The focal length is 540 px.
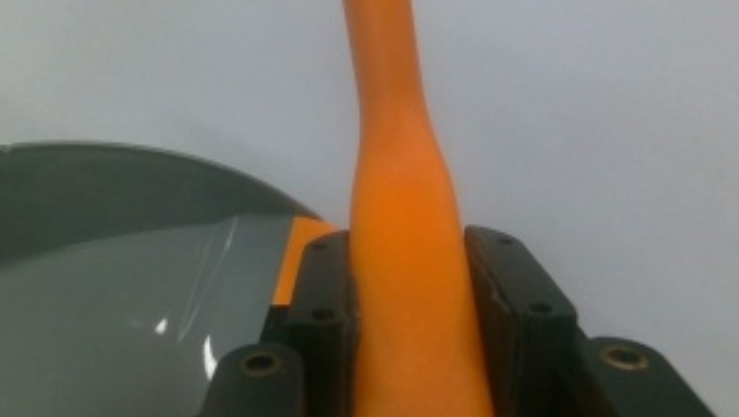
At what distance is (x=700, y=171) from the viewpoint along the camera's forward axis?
21.1 cm

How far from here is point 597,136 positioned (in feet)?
0.727

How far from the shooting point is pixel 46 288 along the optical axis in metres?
0.161

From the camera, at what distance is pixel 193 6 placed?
0.901 feet

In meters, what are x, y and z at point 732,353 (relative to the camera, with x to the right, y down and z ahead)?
(0.108, 0.043, 0.160)

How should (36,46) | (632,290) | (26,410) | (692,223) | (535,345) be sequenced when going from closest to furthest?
(535,345) → (26,410) → (632,290) → (692,223) → (36,46)

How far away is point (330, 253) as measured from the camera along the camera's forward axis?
0.332ft

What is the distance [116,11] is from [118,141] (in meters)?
0.097

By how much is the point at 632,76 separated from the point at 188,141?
0.195m

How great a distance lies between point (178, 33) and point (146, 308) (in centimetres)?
15.0

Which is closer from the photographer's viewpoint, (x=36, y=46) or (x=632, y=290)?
(x=632, y=290)

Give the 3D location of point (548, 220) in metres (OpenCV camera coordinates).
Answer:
(0.062, 0.005, 0.190)

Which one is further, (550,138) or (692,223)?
(550,138)

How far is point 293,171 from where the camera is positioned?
201 mm

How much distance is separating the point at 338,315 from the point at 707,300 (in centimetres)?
14.7

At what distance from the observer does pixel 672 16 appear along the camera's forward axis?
28.5 cm

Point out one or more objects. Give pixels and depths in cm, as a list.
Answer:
- orange plastic brush handle [405, 318]: 8.4 cm

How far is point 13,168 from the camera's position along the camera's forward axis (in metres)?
0.160
